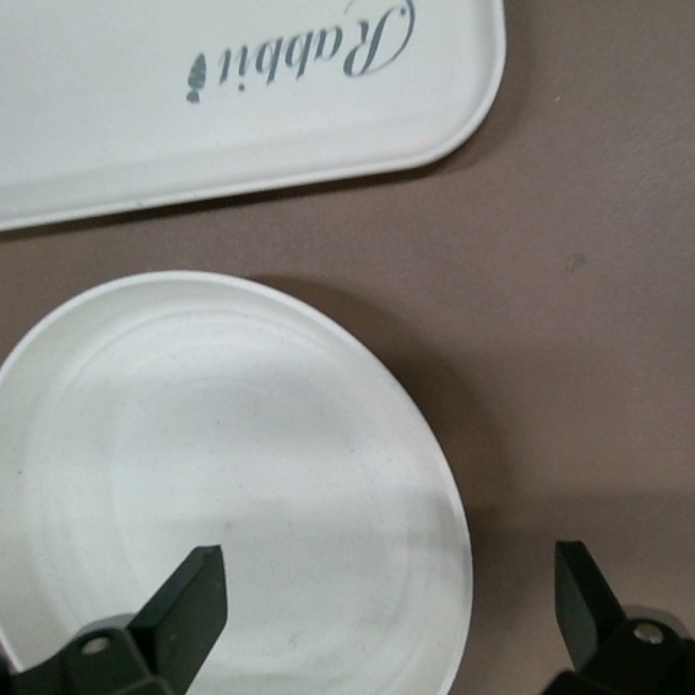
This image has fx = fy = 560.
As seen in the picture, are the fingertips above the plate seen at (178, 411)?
No.
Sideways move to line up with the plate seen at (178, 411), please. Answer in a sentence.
The left-right offset of the plate seen at (178, 411) with respect to the end effector is 8.5 cm to the left.
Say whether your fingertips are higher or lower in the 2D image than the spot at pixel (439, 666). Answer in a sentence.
In the 2D image, the fingertips appear higher than the spot at pixel (439, 666).
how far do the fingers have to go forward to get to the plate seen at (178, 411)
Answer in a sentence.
Counting only the direction the gripper points, the plate seen at (178, 411) is ahead of the jaw tips by 5.7 cm.
